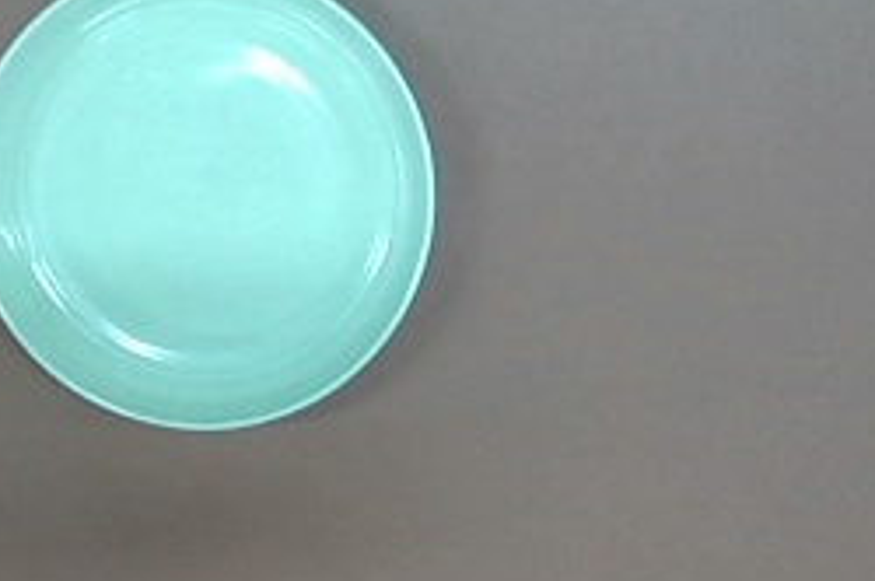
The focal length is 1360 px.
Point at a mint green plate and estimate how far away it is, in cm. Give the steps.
Location: (201, 183)
Edges: (31, 24), (365, 358)
Span in the image = sqrt((365 - 31)**2 + (358 - 24)**2) = 472 px
Physical span ~ 19.7 cm
Depth = focal length * physical span / span in the image = 1360 * 19.7 / 472 = 56.8 cm
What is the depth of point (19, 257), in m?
0.59
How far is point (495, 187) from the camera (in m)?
0.59
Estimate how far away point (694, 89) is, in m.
0.58
